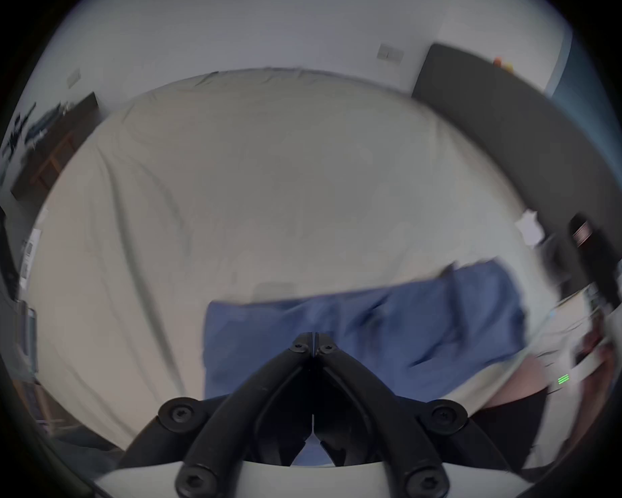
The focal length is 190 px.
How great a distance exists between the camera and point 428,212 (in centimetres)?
29.9

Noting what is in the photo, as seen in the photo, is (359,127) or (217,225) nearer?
(217,225)

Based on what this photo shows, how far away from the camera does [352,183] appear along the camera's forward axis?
30.6 centimetres

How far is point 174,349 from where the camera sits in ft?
0.525

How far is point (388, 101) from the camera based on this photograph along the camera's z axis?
2.102 feet

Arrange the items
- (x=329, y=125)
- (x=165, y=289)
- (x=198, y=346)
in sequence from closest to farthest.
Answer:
(x=198, y=346), (x=165, y=289), (x=329, y=125)

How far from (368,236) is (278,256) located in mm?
125

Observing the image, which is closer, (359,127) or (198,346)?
(198,346)

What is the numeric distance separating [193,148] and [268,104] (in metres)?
0.281

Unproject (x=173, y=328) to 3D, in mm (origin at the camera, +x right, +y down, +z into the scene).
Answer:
(-158, 90, 170)

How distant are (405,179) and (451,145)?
43.3 centimetres

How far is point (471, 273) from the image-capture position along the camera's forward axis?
24.5 centimetres

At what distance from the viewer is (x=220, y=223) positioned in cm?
24.2

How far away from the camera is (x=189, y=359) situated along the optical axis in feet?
0.520

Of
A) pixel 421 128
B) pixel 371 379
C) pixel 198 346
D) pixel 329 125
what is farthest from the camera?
pixel 421 128

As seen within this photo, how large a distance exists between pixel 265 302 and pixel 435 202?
1.140 ft

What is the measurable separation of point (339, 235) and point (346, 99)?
0.615 metres

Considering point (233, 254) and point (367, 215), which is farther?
point (367, 215)

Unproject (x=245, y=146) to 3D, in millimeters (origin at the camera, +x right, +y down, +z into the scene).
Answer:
(-132, -205, 334)

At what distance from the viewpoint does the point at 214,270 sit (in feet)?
0.690

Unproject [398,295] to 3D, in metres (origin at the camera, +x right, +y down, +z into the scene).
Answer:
(0.109, 0.058, 0.218)

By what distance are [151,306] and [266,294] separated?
0.502ft

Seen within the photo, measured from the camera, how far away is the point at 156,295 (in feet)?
0.603
